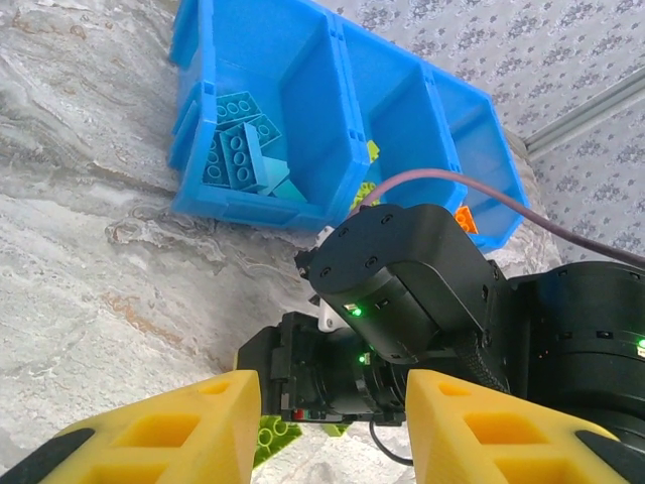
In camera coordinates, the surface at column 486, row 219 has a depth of 59.4 centimetres.
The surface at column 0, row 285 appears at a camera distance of 27.7 centimetres.
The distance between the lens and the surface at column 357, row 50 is 49.1 centimetres.
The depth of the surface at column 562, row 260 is 80.4 centimetres.
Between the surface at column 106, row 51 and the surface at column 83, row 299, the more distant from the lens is the surface at column 106, row 51.
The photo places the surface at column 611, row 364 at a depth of 15.4 centimetres.
